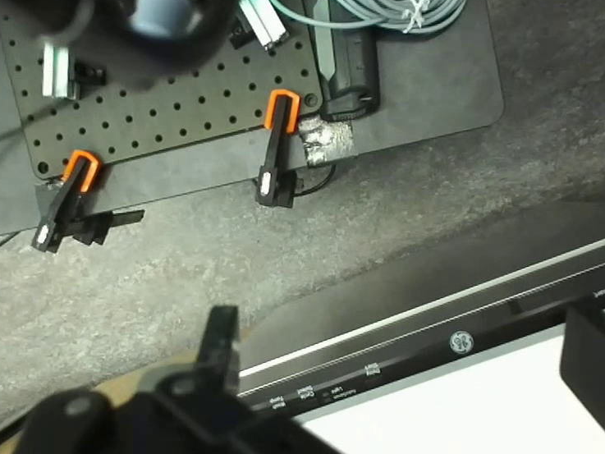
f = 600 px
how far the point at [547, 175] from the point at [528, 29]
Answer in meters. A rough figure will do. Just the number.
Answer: 0.31
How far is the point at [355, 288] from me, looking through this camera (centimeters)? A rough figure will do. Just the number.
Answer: 109
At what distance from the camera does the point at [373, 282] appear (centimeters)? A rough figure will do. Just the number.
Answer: 108
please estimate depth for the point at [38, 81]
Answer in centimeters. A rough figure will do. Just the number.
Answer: 60
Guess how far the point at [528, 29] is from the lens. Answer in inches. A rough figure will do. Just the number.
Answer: 51
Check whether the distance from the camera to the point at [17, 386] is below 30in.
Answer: No.
